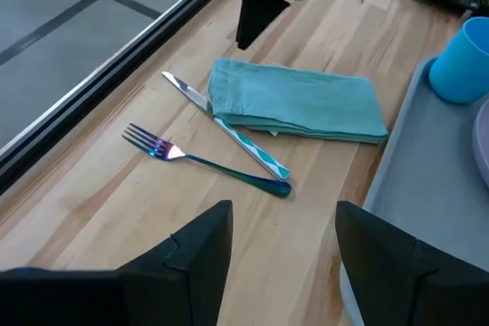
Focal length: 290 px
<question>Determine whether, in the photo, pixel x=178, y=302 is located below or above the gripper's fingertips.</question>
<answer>below</answer>
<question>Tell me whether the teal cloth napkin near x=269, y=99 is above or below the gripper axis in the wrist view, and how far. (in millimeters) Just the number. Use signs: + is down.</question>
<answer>-3</answer>
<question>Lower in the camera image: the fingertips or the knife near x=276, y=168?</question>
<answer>the fingertips</answer>
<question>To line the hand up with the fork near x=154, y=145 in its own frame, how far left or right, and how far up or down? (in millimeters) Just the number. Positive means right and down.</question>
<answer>(-141, 43)</answer>
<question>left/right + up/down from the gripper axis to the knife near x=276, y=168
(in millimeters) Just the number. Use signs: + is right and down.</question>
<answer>(6, 67)</answer>
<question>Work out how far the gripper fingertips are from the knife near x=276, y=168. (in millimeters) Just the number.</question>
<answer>239</answer>
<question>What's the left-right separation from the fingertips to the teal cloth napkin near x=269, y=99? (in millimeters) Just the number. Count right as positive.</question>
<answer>-1</answer>
